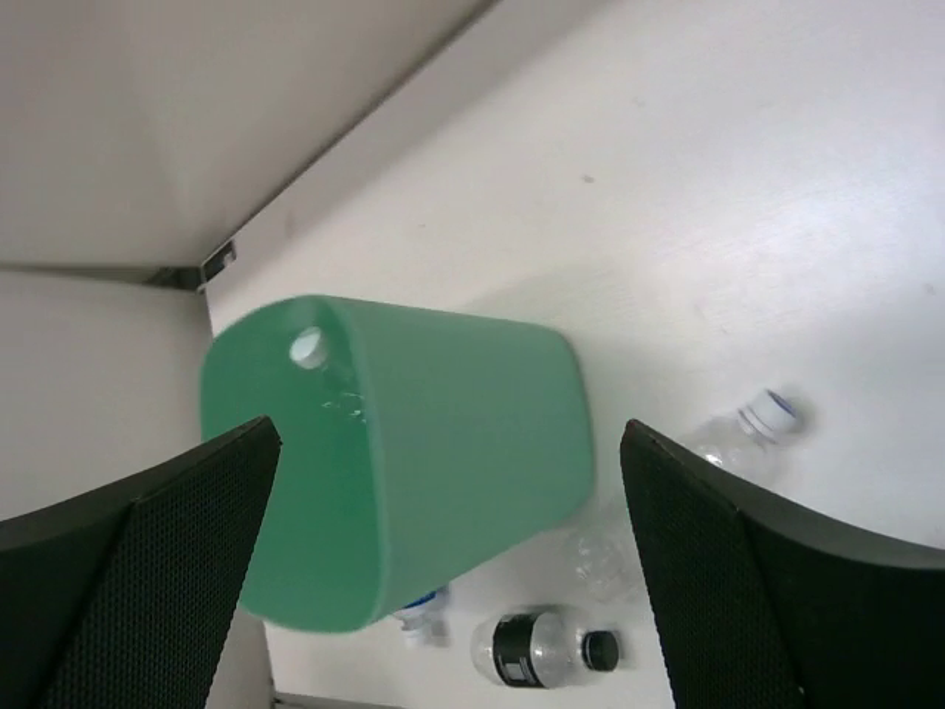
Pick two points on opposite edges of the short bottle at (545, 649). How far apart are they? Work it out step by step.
Actual size ≈ 13.8 cm
Edges: (471, 649), (619, 649)
Size in the image = 619 - 471 = 148 px
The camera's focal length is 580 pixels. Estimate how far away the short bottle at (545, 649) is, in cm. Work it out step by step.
Depth = focal length * actual size / size in the image = 580 * 13.8 / 148 = 54.1 cm
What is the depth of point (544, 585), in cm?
55.5
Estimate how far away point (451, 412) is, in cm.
36.2
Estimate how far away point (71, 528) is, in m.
0.078
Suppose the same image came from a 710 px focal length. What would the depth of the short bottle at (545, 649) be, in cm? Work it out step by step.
Depth = focal length * actual size / size in the image = 710 * 13.8 / 148 = 66.2 cm
